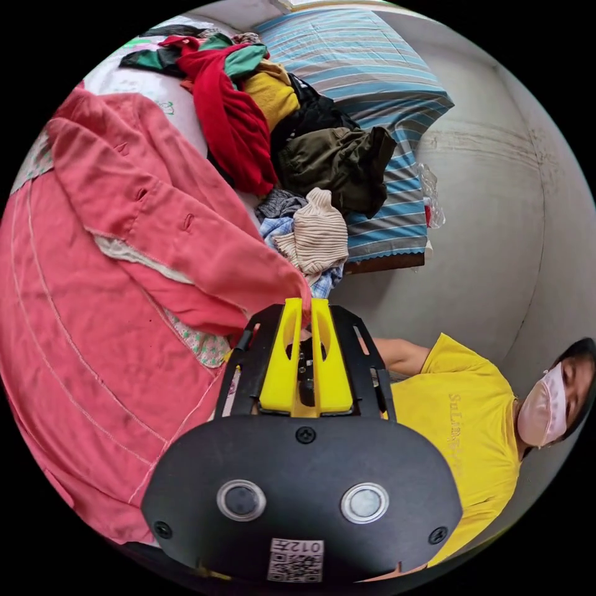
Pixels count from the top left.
the point at (442,305) vs the point at (274,371) nearer = the point at (274,371)
the point at (151,328) camera distance = 21.0 centimeters
depth of the point at (254,357) = 7.9 centimeters
the point at (405,311) distance to camera = 170.5 centimeters
the point at (419,226) depth (from camera) = 78.9 centimeters
